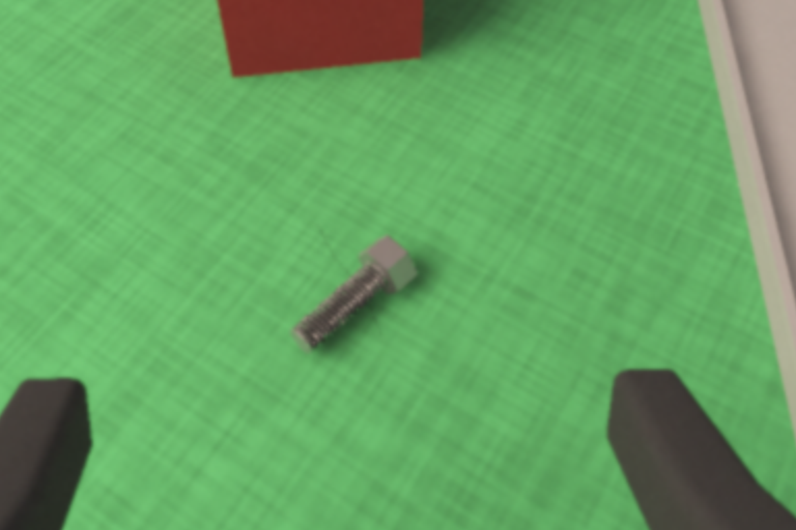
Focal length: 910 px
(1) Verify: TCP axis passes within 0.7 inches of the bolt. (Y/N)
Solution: N
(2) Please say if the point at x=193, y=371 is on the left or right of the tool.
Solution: left
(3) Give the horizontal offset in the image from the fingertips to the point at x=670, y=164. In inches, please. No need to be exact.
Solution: right 4
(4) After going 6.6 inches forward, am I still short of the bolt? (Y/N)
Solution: N
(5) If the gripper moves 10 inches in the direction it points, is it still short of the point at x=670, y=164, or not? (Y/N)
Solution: N
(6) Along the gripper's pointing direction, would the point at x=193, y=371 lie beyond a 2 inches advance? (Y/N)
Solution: Y
